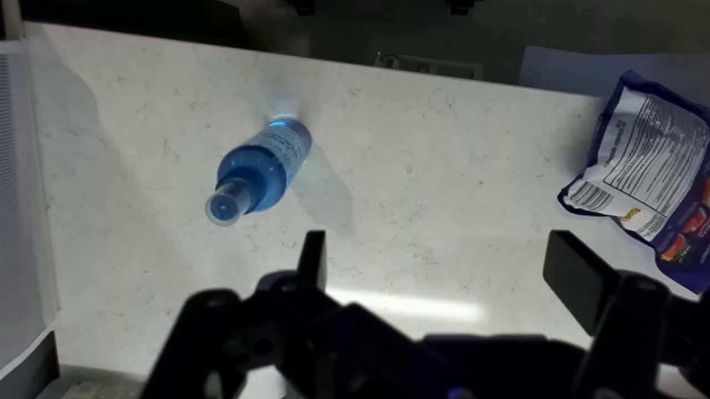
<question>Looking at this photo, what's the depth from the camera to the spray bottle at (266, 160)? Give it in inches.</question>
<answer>10.4</answer>
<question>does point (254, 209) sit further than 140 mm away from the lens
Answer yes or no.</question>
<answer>yes</answer>
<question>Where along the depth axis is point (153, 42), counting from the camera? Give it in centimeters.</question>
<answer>37.6</answer>
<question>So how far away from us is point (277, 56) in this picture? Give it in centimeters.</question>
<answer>38.3</answer>
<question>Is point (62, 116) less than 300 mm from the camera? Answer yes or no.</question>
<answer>no</answer>
